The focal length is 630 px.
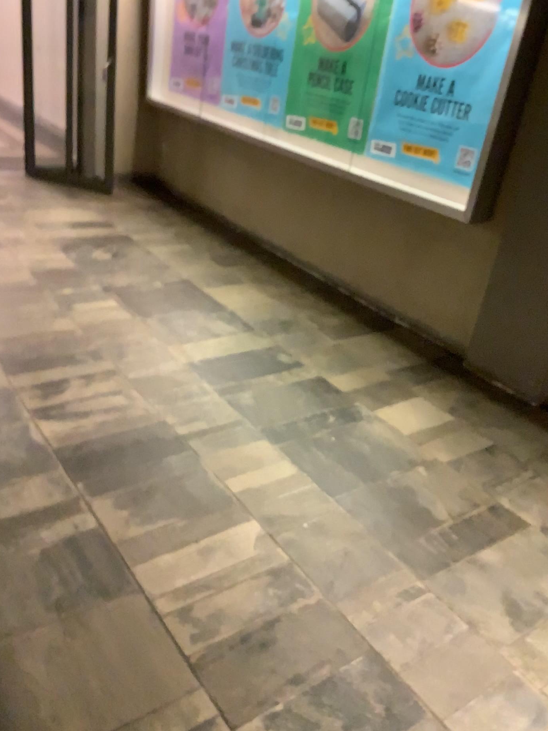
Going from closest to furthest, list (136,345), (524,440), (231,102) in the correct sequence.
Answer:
(524,440), (136,345), (231,102)

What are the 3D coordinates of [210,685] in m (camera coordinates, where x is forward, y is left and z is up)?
(1.58, 0.16, -0.79)

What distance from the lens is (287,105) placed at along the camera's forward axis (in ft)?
14.3

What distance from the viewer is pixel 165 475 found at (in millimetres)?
2247

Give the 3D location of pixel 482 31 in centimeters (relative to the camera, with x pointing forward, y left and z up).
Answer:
(306, -101, 162)

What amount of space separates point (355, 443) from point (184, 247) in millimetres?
2181

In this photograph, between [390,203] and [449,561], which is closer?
[449,561]

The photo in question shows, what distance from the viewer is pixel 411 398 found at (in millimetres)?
3008

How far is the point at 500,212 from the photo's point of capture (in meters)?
3.12

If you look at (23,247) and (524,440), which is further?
(23,247)

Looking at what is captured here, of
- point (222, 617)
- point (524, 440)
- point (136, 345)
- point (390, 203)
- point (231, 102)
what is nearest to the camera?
point (222, 617)

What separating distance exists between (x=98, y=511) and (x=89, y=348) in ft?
3.61

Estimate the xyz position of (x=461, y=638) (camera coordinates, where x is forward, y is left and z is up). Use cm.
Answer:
(181, -53, -78)

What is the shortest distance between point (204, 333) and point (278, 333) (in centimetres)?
40

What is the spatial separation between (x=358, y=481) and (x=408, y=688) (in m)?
0.83

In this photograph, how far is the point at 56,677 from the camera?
1526 millimetres

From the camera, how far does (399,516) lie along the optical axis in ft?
7.35

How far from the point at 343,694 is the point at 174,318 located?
7.07 ft

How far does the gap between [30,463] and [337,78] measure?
3007 millimetres

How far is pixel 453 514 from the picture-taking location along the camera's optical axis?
230 centimetres

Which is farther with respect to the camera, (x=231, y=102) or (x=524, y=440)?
(x=231, y=102)

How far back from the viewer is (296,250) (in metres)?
4.56

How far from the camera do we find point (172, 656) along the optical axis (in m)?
1.62
